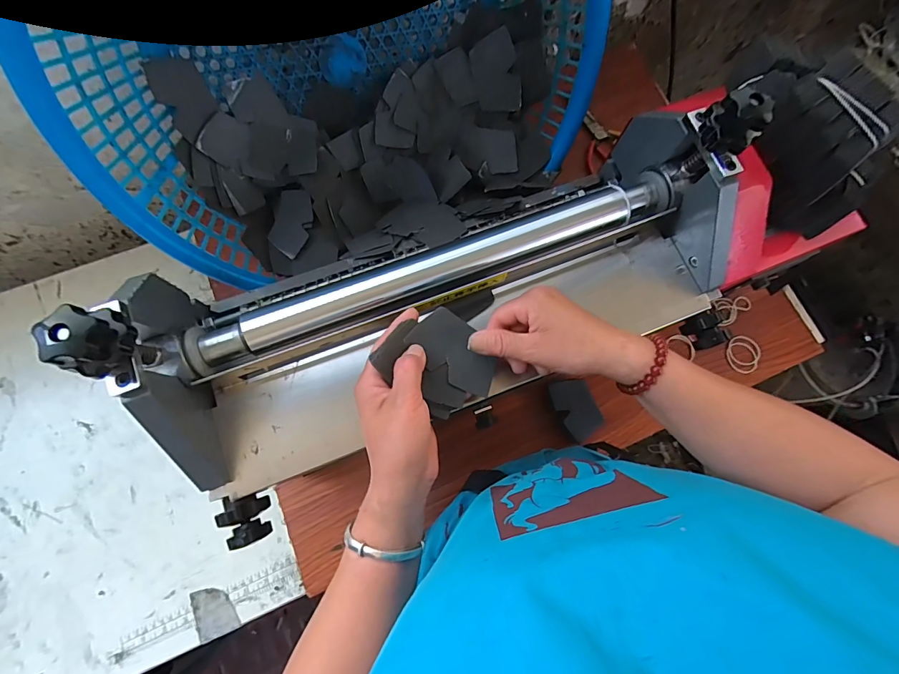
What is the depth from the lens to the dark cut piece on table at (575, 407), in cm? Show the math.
Edge pixels: (553, 381), (585, 443)
True span across the line of sight ≈ 9.5 cm
Apparent span = √((585 - 553)² + (443 - 381)²) = 70 px
Focal length ≈ 410 px
Depth = focal length · true span / apparent span = 410 · 9.5 / 70 = 55.6 cm
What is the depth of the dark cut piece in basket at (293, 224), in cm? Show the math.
Edge pixels: (303, 189), (285, 256)
True span across the line of sight ≈ 8.7 cm
Apparent span = √((303 - 285)² + (256 - 189)²) = 69 px
Depth = focal length · true span / apparent span = 410 · 8.7 / 69 = 51.7 cm
